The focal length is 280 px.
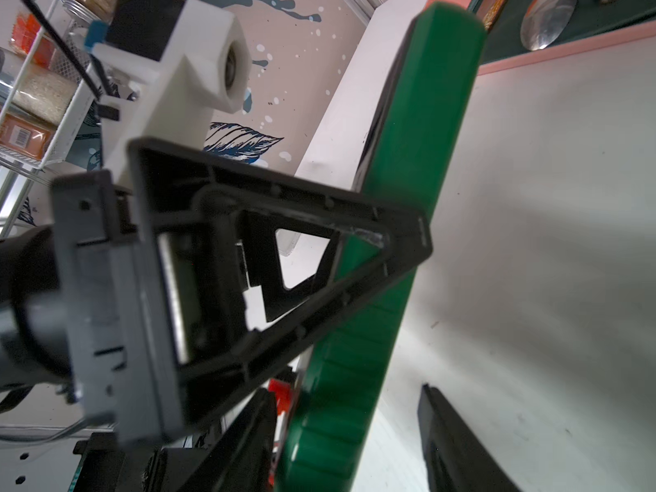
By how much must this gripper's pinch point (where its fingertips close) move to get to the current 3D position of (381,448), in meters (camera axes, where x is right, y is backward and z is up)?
(0.032, -0.101, -0.085)

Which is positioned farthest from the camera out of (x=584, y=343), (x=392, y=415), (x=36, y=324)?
(x=392, y=415)

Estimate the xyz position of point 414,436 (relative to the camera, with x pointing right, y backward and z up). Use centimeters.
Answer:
(5.8, -18.1, -11.8)

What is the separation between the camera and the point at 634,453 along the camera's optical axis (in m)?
0.106

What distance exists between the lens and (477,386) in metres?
0.161

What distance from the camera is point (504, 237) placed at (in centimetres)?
17.8

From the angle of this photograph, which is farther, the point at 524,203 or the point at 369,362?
the point at 524,203

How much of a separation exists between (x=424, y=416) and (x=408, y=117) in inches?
3.61

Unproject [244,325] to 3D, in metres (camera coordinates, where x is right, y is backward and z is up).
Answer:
(-0.023, -0.077, -0.020)

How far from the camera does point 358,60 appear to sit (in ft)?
1.636

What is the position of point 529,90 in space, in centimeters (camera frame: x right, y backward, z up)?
(15.5, -20.2, 11.1)

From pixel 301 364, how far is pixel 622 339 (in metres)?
0.146

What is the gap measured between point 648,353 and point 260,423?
16.2cm

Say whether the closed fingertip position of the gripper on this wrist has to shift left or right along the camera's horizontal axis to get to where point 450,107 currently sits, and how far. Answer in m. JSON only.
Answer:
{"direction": "right", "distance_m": 0.035}

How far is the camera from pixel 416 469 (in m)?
0.172

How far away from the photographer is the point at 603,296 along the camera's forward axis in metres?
0.129

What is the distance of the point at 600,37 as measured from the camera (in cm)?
16.7

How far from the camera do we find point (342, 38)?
0.577 meters

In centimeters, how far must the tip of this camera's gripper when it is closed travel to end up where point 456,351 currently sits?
11.5

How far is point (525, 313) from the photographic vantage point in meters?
0.154

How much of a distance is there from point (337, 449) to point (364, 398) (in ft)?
0.060

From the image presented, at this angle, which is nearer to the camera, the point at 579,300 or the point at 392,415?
the point at 579,300

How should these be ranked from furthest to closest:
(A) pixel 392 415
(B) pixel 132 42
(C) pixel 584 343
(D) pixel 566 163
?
(A) pixel 392 415 > (D) pixel 566 163 > (C) pixel 584 343 > (B) pixel 132 42

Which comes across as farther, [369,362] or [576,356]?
[576,356]

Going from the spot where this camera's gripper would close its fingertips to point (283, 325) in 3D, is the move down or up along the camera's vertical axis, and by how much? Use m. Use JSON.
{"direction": "up", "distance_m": 0.029}

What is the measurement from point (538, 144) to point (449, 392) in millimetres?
167

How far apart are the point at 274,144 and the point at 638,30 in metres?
0.533
